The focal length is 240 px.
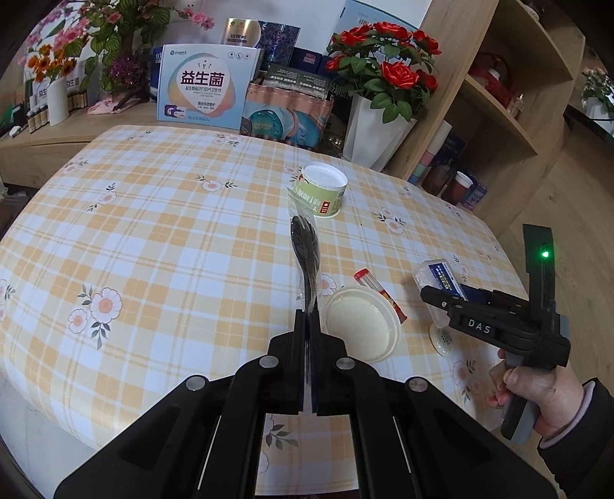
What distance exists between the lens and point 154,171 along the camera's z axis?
1.021 feet

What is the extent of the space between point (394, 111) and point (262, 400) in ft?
1.665

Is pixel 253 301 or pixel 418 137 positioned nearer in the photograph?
pixel 253 301

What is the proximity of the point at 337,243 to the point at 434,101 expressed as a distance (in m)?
0.475

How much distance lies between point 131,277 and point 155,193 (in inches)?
5.68

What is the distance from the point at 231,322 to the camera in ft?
0.684

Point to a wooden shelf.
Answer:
[502, 116]

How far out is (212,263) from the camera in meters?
0.242

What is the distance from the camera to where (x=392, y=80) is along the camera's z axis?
0.344m

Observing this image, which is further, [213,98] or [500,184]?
[500,184]

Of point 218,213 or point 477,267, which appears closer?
point 218,213

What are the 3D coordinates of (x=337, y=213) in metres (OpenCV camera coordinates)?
(0.051, -0.067, 0.372)

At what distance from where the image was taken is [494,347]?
28.5cm

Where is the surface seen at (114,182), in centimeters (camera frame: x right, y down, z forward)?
(-30.2, -11.4, 26.9)

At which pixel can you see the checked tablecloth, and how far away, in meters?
(154, 215), 0.257 meters

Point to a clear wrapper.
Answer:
(306, 250)

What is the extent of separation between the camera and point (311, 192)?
327 mm

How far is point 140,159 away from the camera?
32.2 cm

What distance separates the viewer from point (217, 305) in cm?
21.4

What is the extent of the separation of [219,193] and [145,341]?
0.754 ft
